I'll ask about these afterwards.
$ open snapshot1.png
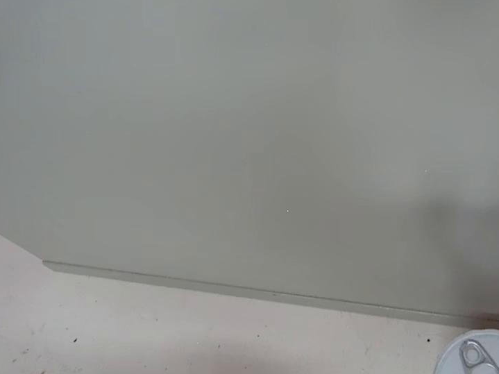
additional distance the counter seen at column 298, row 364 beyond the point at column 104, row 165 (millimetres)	104
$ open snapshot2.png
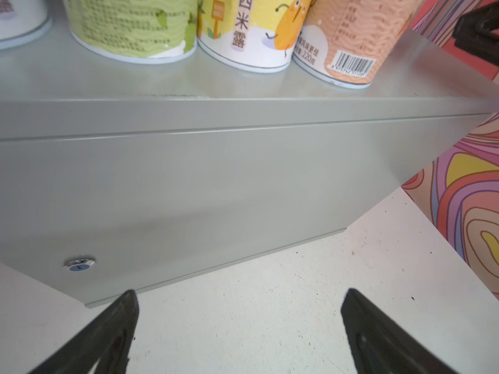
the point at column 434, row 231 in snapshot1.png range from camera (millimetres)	239
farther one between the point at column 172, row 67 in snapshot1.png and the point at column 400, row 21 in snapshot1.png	point at column 172, row 67 in snapshot1.png
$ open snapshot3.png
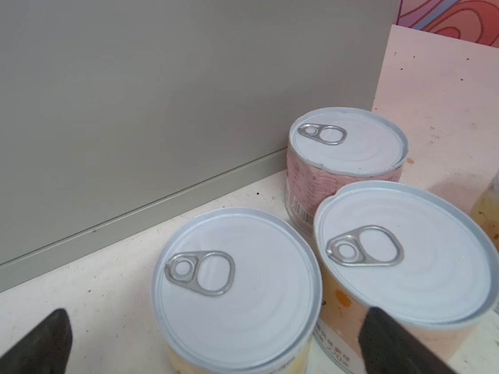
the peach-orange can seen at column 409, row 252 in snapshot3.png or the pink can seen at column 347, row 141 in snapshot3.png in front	peach-orange can
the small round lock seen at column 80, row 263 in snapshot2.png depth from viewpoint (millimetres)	201
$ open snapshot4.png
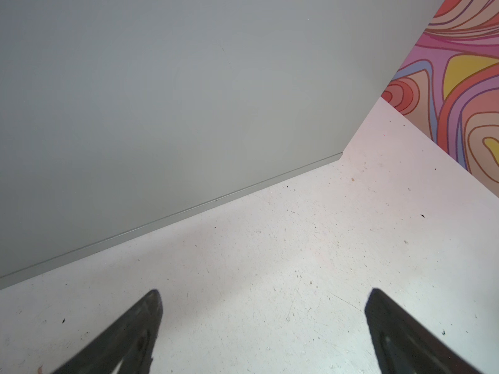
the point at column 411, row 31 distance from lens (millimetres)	232
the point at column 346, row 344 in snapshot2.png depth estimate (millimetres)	393
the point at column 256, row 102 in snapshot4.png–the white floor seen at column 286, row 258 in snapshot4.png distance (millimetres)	210
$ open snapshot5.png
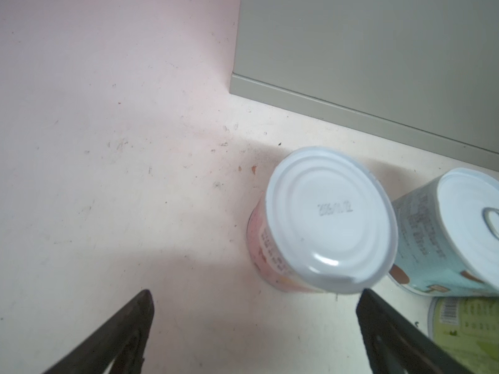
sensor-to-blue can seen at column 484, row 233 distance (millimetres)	125
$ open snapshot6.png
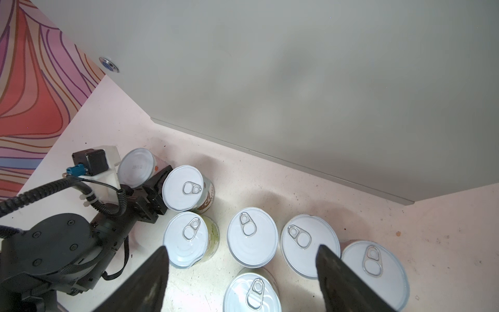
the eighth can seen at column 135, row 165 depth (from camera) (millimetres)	324
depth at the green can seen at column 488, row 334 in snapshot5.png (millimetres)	122
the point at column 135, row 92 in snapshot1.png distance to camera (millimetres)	212
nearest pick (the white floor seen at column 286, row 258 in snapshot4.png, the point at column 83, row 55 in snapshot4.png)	point at column 83, row 55 in snapshot4.png
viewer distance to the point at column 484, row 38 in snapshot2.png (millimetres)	171
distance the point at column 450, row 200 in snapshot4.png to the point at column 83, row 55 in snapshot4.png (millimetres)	606
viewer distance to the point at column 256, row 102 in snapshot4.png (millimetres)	207
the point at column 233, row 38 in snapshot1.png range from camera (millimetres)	165
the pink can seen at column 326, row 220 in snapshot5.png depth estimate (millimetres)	113
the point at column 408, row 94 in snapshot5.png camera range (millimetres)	185
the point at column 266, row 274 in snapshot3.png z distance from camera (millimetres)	138
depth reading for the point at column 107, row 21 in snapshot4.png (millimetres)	118
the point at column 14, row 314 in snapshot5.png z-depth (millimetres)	121
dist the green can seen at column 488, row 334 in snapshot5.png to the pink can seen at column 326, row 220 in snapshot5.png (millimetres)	120
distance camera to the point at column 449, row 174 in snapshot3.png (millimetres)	274
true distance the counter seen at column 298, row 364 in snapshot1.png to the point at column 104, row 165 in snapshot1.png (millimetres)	219
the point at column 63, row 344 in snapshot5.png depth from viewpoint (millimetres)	120
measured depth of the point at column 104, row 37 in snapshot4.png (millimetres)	122
